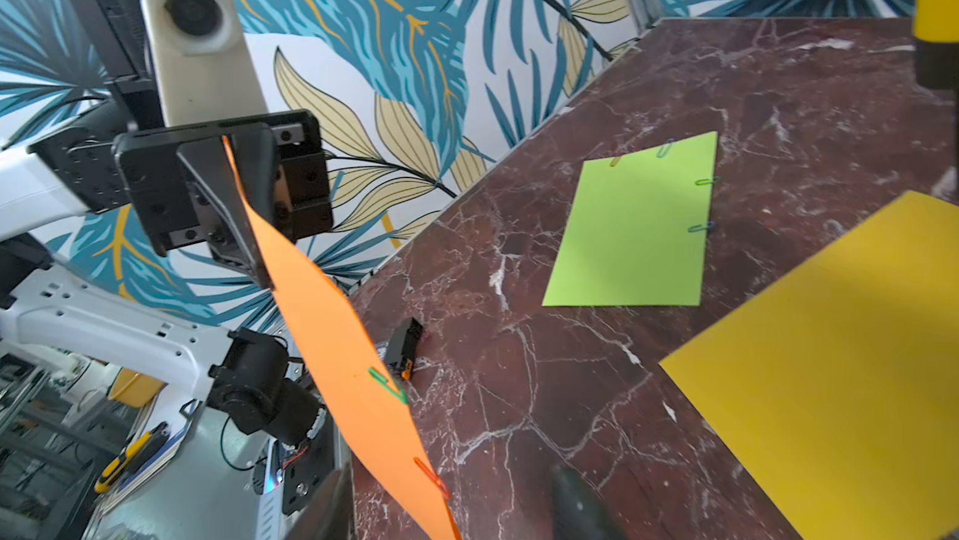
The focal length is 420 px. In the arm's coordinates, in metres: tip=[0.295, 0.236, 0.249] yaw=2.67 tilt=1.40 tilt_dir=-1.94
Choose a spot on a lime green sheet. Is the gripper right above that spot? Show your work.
Lime green sheet: at (628, 234)
Where the gripper would land: below the image
Gap right in the image: about 0.077 m
Gap up in the image: about 0.310 m
Image right, in the arm's axes = (cos(yaw), sin(yaw)) = (cos(2.67), sin(2.67)) = (-0.891, 0.454)
Image up, in the arm's axes = (-sin(yaw), cos(yaw)) = (-0.454, -0.891)
Move = gap right * image right + gap up * image up = 0.077 * (-0.891, 0.454) + 0.310 * (-0.454, -0.891) = (-0.209, -0.241) m
Target = tip + move = (0.295, 0.236) + (-0.209, -0.241) = (0.086, -0.005) m
Length of the move = sqrt((-0.209)^2 + (-0.241)^2) = 0.319 m
Lined up (within 0.02 m)? 0.319 >= 0.02, so no
